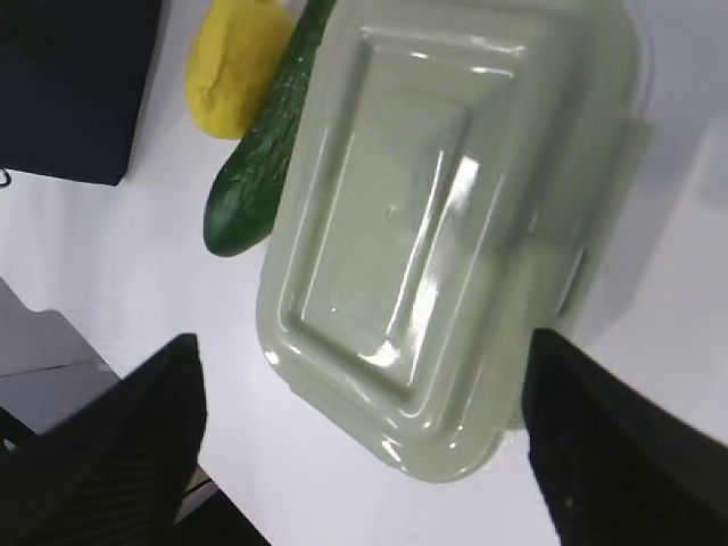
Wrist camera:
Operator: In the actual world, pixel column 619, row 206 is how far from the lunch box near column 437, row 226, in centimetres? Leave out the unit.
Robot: 6.4
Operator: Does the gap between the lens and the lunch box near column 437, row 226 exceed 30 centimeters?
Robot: No.
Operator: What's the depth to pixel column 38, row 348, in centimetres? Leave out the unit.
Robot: 151.9
